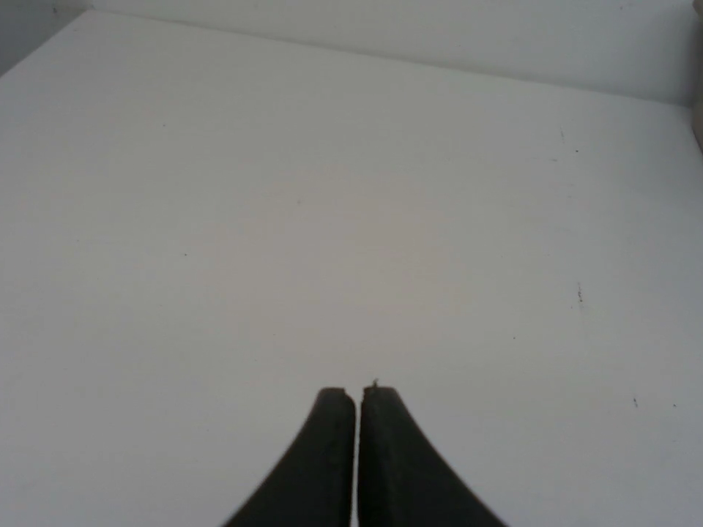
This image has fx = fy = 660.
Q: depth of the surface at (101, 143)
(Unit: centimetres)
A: approx. 41.6 cm
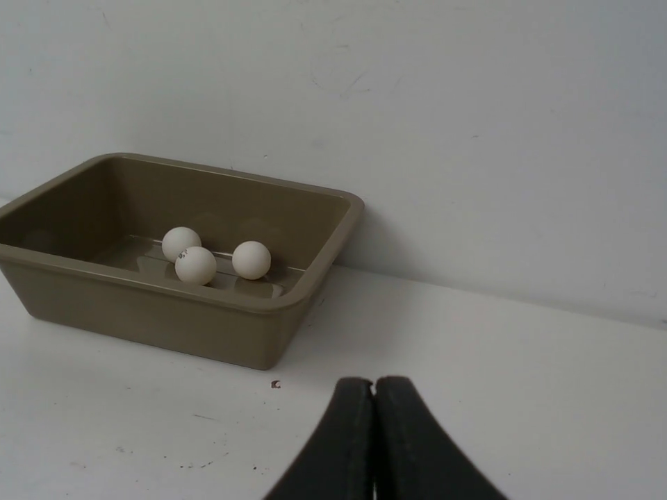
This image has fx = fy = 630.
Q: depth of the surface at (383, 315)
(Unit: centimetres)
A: approx. 62.6 cm
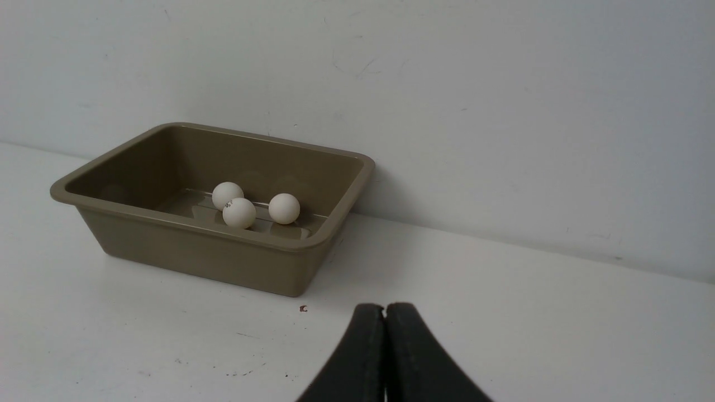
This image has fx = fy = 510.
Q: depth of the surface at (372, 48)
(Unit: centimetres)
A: approx. 59.2 cm
